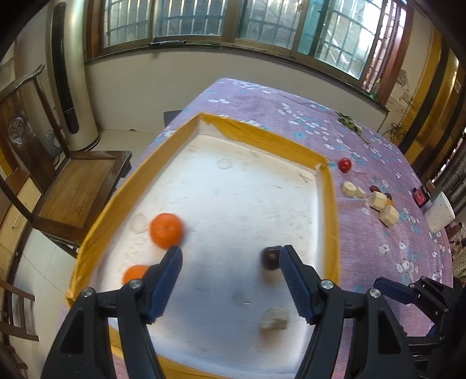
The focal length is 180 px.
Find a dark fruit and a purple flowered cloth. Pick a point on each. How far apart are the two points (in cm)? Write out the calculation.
Dark fruit: pixel (271, 254), depth ≈ 16.7 cm
Purple flowered cloth: pixel (377, 247), depth ≈ 21.4 cm
Gap in the image plane ≈ 20.6 cm
Depth gap = 21.4 - 16.7 = 4.7 cm
Total distance = √(gap in the image plane² + depth gap²) = √(20.6² + 4.7²) = 21.1 cm
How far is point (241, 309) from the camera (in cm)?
14.7
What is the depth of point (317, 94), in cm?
103.4
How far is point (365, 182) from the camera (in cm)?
30.9
